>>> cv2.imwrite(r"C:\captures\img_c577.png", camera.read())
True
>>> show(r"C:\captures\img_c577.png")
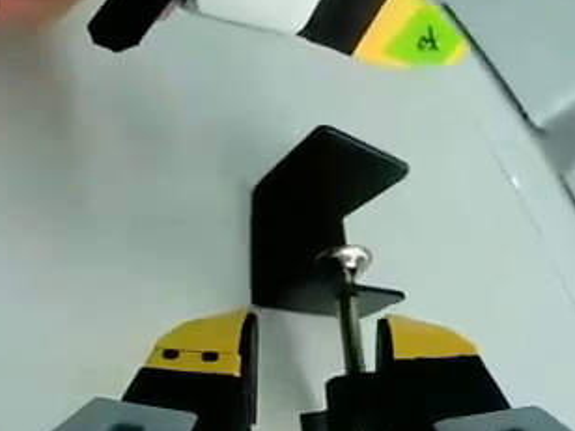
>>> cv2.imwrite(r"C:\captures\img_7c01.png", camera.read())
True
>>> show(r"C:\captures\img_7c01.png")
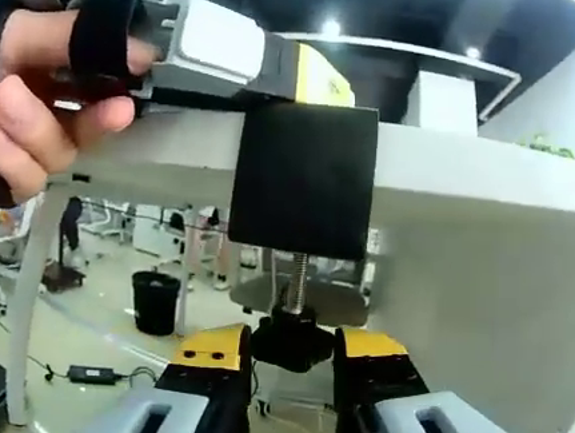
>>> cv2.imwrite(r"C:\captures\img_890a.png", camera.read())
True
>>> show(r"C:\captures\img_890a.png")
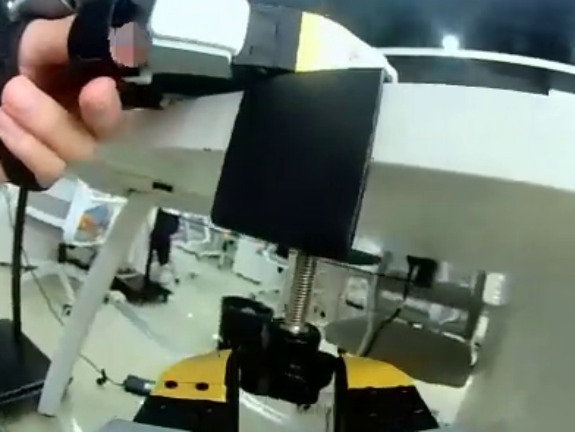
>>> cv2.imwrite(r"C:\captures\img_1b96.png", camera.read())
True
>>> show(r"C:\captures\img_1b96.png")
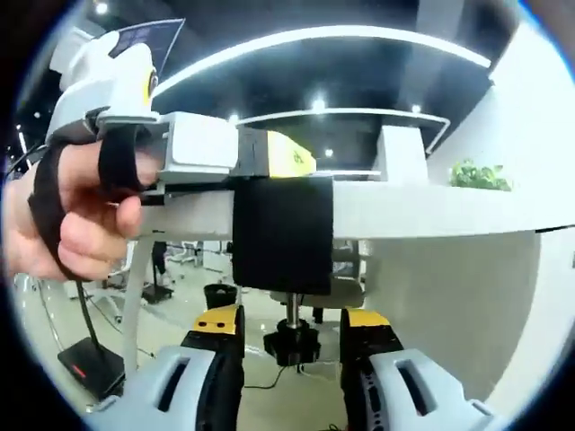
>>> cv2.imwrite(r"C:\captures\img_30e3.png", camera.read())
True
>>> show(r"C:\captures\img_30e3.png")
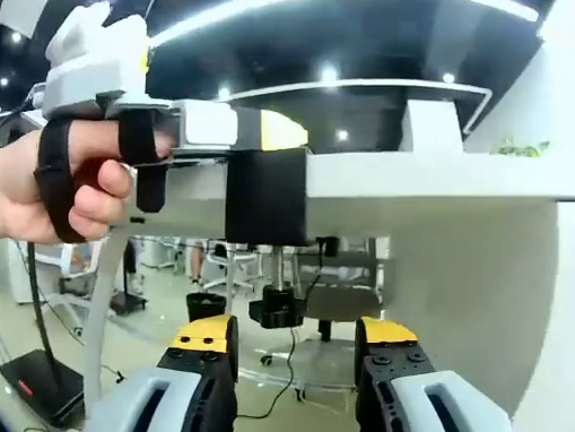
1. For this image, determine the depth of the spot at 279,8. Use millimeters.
1794 millimetres
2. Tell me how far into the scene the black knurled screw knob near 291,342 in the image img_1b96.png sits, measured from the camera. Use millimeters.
94 millimetres
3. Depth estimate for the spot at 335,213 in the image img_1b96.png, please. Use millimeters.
81 millimetres
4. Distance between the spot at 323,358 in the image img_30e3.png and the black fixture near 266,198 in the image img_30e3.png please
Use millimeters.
1232 millimetres
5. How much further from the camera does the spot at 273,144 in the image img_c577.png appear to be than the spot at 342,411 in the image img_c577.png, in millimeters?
93 millimetres
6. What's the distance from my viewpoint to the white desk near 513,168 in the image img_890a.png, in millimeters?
56 millimetres
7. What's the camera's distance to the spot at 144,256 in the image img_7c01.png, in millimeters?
2721 millimetres
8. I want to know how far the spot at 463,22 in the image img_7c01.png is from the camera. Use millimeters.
1976 millimetres
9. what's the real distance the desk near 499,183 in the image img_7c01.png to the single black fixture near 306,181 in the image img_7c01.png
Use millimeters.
74 millimetres
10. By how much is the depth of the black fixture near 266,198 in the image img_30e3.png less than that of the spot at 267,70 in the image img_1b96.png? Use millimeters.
1978 millimetres
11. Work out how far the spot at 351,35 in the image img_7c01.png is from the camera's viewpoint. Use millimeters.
2803 millimetres
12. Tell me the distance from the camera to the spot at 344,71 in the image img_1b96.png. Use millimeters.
2034 millimetres
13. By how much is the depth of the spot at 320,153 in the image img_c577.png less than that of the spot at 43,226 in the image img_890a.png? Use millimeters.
1090 millimetres
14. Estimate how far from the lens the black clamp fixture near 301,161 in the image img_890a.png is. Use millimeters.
83 millimetres
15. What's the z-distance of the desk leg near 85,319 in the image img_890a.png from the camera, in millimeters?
591 millimetres
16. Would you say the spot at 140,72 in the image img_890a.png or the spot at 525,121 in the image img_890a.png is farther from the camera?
The spot at 140,72 in the image img_890a.png
